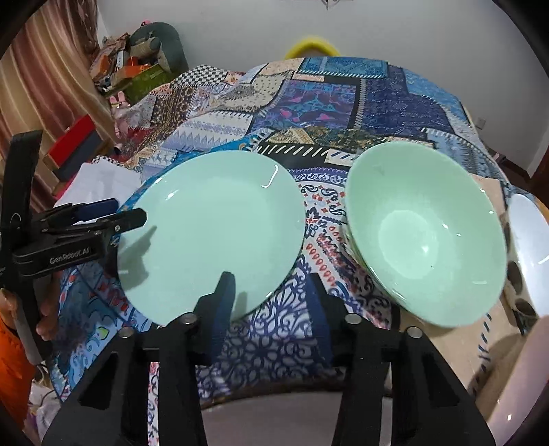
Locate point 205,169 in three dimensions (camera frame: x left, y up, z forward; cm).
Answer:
(7.0, 6.4, 22.0)

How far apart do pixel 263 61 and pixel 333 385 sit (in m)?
1.515

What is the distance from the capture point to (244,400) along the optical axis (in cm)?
8.8

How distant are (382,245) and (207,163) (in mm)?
192

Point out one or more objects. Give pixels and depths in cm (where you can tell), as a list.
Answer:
- mint green bowl (425, 236): 14.2 cm
- white dish (528, 236)
- yellow ring (310, 47)

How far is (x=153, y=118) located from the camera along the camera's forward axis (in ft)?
2.216

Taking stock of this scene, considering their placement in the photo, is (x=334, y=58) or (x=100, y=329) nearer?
(x=100, y=329)

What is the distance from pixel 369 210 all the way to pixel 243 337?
0.410 ft

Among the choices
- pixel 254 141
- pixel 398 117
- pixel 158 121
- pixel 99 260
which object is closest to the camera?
pixel 99 260

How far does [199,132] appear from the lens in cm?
40.4

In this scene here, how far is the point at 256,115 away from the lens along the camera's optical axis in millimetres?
388

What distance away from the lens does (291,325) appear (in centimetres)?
11.9

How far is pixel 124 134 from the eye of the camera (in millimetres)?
688

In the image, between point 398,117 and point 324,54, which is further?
point 324,54

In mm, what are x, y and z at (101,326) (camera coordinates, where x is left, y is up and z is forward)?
(165, -98, 144)

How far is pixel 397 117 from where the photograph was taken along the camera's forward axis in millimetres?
310

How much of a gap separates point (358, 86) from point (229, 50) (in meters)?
1.136

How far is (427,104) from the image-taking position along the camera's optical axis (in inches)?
11.82
